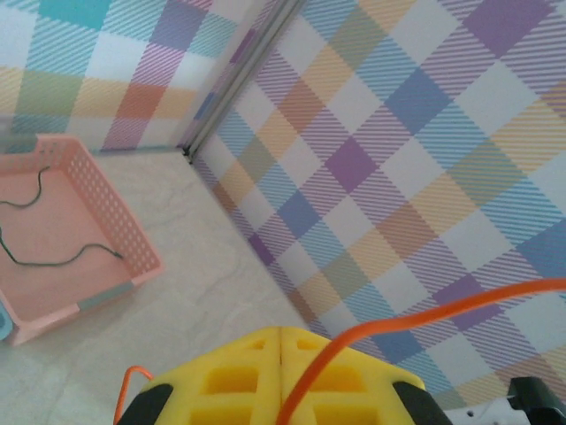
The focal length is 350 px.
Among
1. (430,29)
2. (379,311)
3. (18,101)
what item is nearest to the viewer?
(18,101)

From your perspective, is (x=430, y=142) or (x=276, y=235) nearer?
(x=430, y=142)

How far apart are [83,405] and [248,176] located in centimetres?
58.6

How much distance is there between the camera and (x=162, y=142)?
34.19 inches

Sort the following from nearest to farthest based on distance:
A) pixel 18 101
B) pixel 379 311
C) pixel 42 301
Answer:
pixel 42 301 < pixel 18 101 < pixel 379 311

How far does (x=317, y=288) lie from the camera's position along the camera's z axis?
0.83m

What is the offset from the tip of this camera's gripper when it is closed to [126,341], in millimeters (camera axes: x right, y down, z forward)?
(-231, 158, 430)

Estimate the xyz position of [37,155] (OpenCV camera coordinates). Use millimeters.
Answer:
(-397, -96, 567)

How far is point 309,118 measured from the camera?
765 millimetres

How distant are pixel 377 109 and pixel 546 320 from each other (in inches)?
18.94

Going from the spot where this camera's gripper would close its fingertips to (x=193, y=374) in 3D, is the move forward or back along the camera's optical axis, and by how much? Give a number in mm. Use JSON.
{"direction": "back", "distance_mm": 26}

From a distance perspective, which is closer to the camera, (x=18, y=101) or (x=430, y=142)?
(x=18, y=101)

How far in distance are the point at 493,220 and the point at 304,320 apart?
0.48 metres

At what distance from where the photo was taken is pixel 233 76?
815mm

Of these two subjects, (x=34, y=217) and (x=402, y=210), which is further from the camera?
(x=402, y=210)

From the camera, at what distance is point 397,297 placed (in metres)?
0.73

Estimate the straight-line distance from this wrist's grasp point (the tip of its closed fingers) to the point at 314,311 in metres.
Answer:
0.79

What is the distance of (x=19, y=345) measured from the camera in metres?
0.44

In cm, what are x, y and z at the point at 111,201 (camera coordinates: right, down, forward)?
(-27.9, -2.1, 58.1)

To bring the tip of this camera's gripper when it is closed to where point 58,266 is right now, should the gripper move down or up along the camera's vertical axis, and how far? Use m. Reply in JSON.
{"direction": "down", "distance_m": 0.045}

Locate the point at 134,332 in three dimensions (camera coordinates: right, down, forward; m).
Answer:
(-0.224, 0.185, 0.539)

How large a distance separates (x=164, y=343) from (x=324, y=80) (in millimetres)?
590

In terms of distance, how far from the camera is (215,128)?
90.6 cm

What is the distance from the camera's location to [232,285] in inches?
28.40

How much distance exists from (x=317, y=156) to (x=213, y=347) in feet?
1.46

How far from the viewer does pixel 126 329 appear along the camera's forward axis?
534 mm

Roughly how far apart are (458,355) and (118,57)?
84.3cm
